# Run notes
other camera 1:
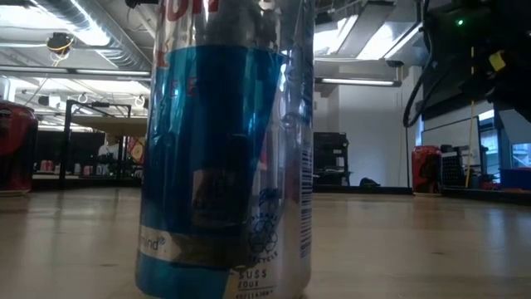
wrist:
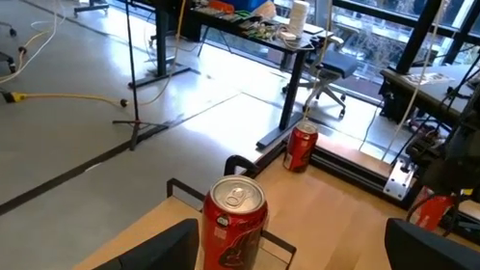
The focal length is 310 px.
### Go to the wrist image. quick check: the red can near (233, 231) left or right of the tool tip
Left.

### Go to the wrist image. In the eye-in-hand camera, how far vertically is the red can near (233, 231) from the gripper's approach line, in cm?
Down 9.7 centimeters.

